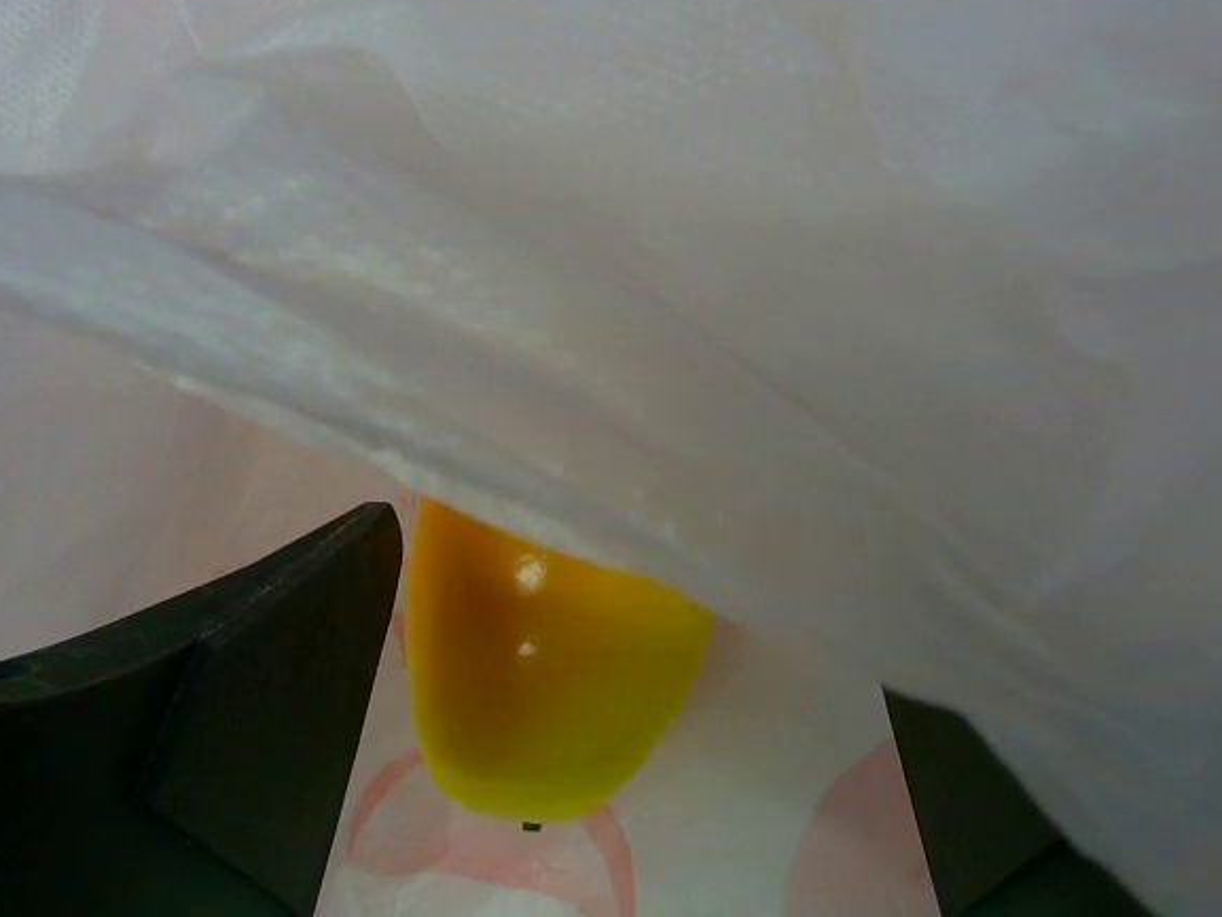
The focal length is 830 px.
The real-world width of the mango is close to 5.7 centimetres.
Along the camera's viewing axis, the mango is 16.4 centimetres out.
